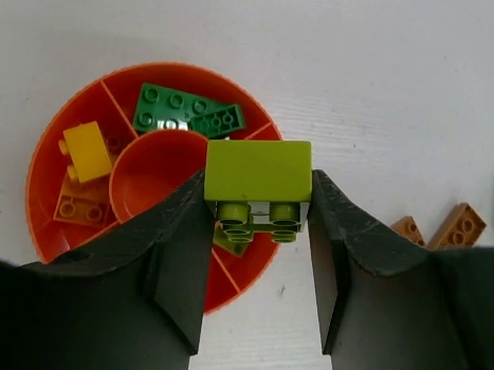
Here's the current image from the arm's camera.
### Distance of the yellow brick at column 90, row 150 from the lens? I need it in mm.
235

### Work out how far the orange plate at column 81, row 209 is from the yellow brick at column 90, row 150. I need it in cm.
5.0

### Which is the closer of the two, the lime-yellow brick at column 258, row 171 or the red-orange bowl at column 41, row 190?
lime-yellow brick

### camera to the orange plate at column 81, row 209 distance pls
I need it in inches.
10.3

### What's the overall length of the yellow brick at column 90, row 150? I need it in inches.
1.2

